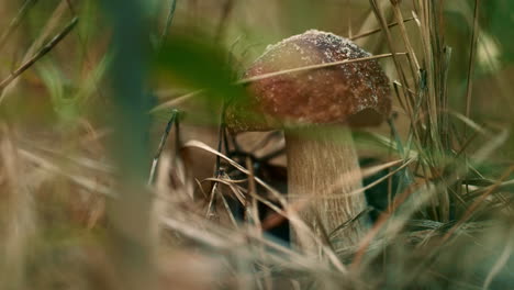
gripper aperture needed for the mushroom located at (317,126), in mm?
64 mm
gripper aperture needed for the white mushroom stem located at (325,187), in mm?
32 mm
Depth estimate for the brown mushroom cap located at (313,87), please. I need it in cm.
31.7 cm
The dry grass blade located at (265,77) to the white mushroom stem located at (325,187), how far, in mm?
62 mm
